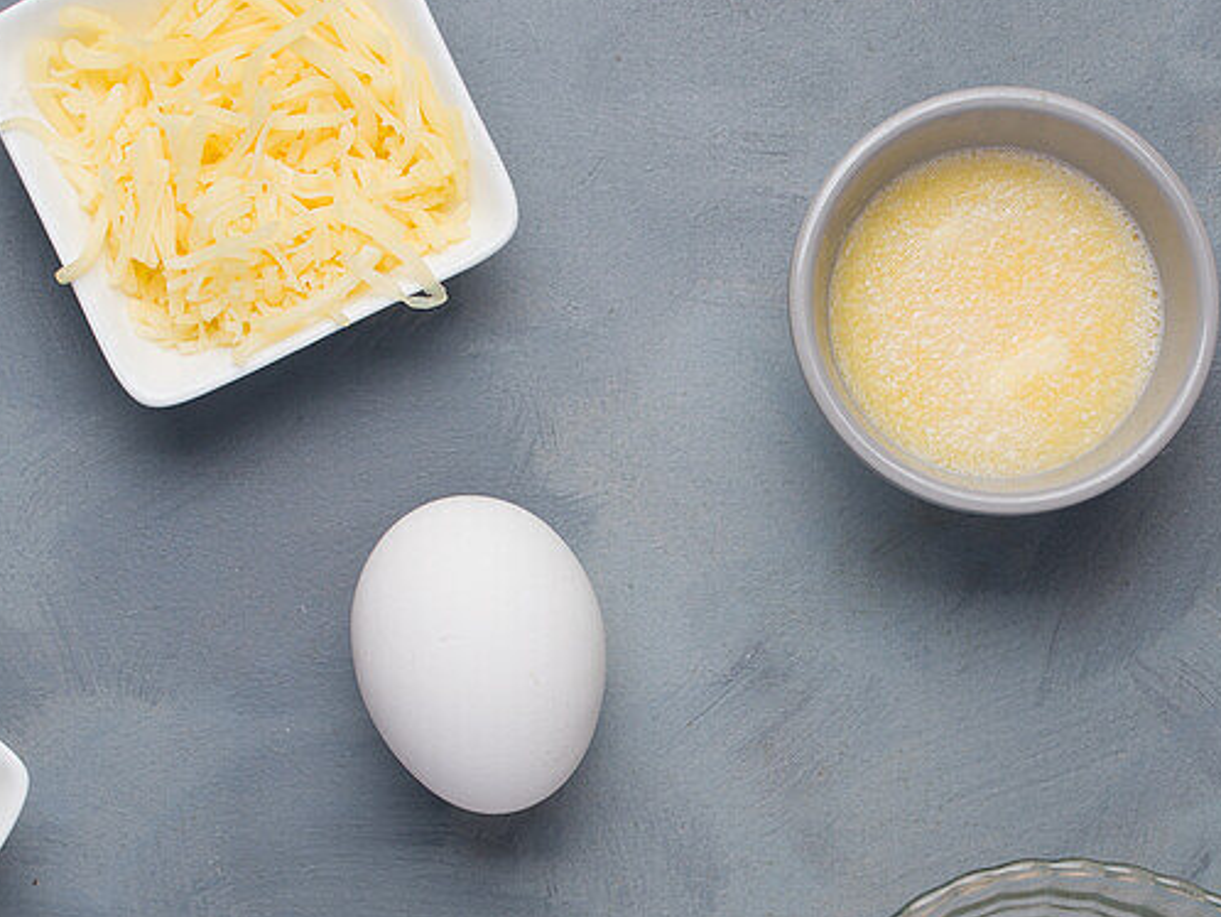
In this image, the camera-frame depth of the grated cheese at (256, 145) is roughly 42.2 centimetres.
